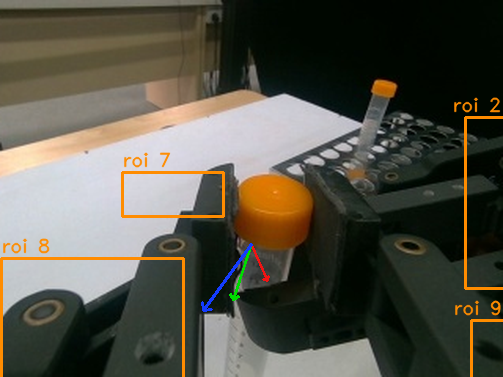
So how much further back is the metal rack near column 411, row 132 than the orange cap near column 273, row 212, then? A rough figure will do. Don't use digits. thirty centimetres
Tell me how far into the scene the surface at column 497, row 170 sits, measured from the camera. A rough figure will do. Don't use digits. thirteen centimetres
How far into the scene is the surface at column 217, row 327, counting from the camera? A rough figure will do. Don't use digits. twenty-four centimetres
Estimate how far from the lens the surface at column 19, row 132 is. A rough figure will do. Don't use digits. one hundred seventy-nine centimetres
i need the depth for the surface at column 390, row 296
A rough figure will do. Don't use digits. seven centimetres
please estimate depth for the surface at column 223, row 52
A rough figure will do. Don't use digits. one hundred fifty-four centimetres
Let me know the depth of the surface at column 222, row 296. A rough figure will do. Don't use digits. eight centimetres
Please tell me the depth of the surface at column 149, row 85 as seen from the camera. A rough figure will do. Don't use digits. two hundred twenty-six centimetres
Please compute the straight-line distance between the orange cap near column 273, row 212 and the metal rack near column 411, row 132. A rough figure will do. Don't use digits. thirty-five centimetres
